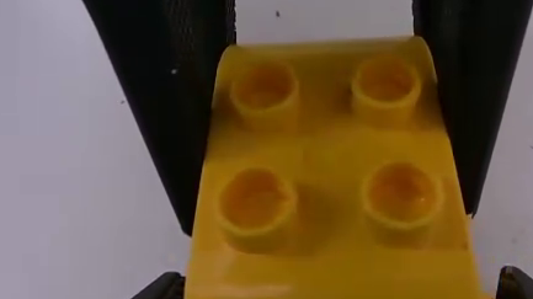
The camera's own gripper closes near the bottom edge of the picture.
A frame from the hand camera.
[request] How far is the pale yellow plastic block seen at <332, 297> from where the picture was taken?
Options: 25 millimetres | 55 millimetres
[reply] 55 millimetres
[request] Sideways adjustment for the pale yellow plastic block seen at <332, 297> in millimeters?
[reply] Left by 1 millimetre
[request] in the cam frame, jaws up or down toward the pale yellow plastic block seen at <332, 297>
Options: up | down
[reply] up
